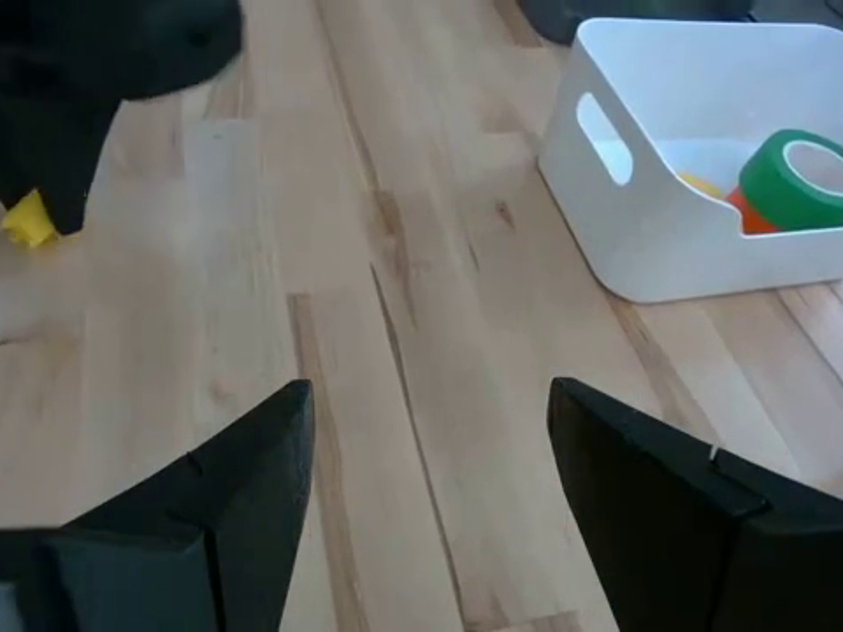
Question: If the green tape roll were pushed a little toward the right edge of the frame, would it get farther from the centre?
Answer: Yes

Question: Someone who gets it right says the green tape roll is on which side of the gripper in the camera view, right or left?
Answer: Right

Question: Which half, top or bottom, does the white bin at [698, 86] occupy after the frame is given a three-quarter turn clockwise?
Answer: Top

